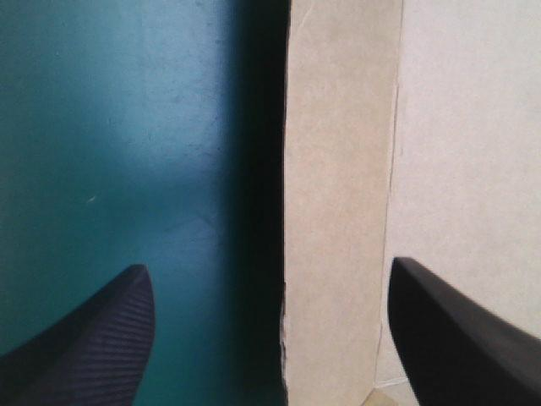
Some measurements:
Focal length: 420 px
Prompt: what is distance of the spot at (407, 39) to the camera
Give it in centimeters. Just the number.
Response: 24.4

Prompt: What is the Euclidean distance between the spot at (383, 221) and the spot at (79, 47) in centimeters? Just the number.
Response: 18.2

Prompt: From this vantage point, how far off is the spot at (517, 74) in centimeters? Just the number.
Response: 27.6

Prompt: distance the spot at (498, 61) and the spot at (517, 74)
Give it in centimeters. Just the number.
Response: 1.9

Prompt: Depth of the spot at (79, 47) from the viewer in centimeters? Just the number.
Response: 18.5

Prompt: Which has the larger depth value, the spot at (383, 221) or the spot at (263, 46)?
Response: spot at (383, 221)

